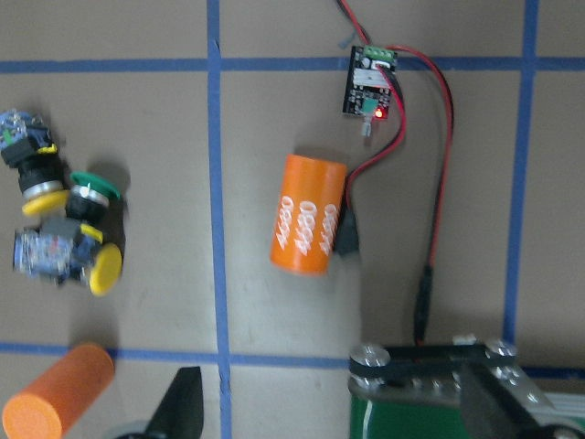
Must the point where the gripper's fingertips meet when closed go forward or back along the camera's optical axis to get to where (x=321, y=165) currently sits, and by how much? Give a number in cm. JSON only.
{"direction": "forward", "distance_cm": 14.4}

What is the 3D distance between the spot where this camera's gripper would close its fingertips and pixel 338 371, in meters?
0.216

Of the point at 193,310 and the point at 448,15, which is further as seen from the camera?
the point at 193,310

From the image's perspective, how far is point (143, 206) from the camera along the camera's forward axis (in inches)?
14.04

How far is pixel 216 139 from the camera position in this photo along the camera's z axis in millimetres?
343

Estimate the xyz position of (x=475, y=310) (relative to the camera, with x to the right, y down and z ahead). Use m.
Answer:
(0.147, 0.073, 0.345)

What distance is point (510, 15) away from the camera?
31.1 cm

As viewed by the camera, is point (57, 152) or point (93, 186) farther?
point (57, 152)

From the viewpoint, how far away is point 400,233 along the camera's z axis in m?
0.343

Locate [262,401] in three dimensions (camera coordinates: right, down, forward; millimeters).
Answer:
(-28, 158, 373)

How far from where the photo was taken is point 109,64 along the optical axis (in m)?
0.341

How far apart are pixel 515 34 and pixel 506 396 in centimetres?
28.8

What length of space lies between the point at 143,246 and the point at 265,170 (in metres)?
0.124

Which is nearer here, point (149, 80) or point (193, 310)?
point (149, 80)

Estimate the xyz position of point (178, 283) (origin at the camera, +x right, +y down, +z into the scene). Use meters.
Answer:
(-0.100, 0.053, 0.364)

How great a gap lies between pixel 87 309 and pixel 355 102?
290mm

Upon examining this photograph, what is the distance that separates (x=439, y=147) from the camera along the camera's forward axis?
33.0cm

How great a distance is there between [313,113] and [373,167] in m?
0.064

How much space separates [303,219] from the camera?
0.313m

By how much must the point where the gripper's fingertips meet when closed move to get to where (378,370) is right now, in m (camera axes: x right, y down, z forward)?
(0.044, 0.043, 0.124)

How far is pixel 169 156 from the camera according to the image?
348 millimetres

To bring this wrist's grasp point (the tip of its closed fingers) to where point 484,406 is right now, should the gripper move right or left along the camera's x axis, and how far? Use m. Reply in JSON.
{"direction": "right", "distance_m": 0.043}

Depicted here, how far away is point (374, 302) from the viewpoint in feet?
1.154

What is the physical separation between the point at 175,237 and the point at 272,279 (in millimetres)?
89

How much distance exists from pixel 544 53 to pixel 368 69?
0.130 meters
